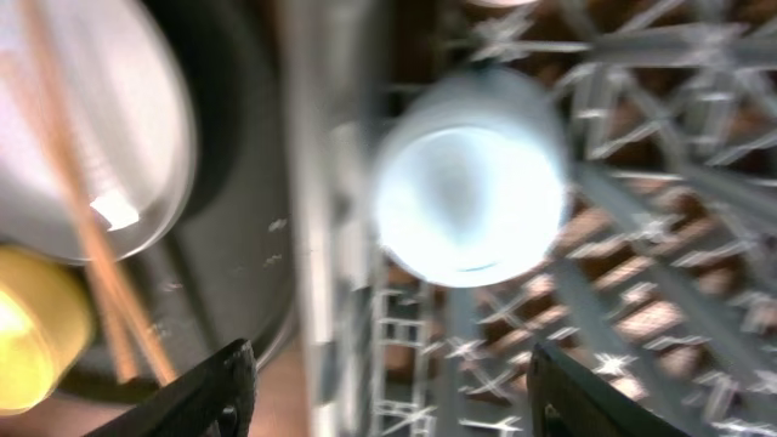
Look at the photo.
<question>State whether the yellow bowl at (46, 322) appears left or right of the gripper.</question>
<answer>Left, no doubt.</answer>
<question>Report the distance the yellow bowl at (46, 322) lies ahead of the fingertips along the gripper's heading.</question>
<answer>128 millimetres.</answer>
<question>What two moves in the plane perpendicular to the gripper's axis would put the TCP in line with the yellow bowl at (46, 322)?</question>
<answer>Aligning the claw with the yellow bowl at (46, 322) in the gripper's frame takes 220 millimetres to the left and 95 millimetres down.</answer>
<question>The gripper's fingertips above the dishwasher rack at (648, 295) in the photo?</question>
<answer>No.</answer>
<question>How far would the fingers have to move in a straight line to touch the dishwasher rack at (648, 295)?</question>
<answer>About 194 millimetres from the dishwasher rack at (648, 295).</answer>
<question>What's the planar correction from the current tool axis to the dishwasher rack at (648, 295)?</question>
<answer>It's 148 millimetres to the right and 60 millimetres down.</answer>
